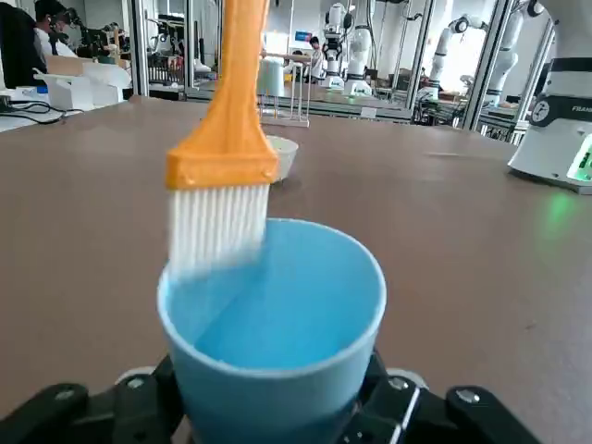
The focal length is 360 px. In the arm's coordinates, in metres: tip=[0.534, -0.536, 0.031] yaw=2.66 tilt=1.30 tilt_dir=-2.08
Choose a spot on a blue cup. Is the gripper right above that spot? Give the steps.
Blue cup: at (272, 335)
Going straight down, the gripper lands at: (278, 343)
Gap right in the image ≈ -0.004 m
Gap up in the image ≈ 0.003 m
Image right, in the arm's axes = (cos(yaw), sin(yaw)) = (cos(2.66), sin(2.66)) = (-0.886, 0.463)
Image up, in the arm's axes = (-sin(yaw), cos(yaw)) = (-0.463, -0.886)
Move = gap right × image right + gap up × image up = -0.004 × (-0.886, 0.463) + 0.003 × (-0.463, -0.886) = (0.002, -0.005) m
New position = tip + move = (0.534, -0.536) + (0.002, -0.005) = (0.536, -0.541) m
Distance to move = √(0.002² + (-0.005)²) = 0.005 m
Lined up (within 0.02 m)? 0.005 < 0.02, so yes
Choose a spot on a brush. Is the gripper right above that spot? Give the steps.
Brush: at (223, 168)
Going straight down, the gripper lands at: (278, 343)
Gap right in the image ≈ -0.021 m
Gap up in the image ≈ -0.016 m (measured parallel to the ground, though from here the point appears above the landing spot)
Image right, in the arm's axes = (cos(yaw), sin(yaw)) = (cos(2.66), sin(2.66)) = (-0.886, 0.463)
Image up, in the arm's axes = (-sin(yaw), cos(yaw)) = (-0.463, -0.886)
Move = gap right × image right + gap up × image up = -0.021 × (-0.886, 0.463) + (-0.016) × (-0.463, -0.886) = (0.026, 0.004) m
New position = tip + move = (0.534, -0.536) + (0.026, 0.004) = (0.560, -0.532) m
Distance to move = √(0.026² + 0.004²) = 0.026 m
Lined up (within 0.02 m)? 0.026 ≥ 0.02, so no
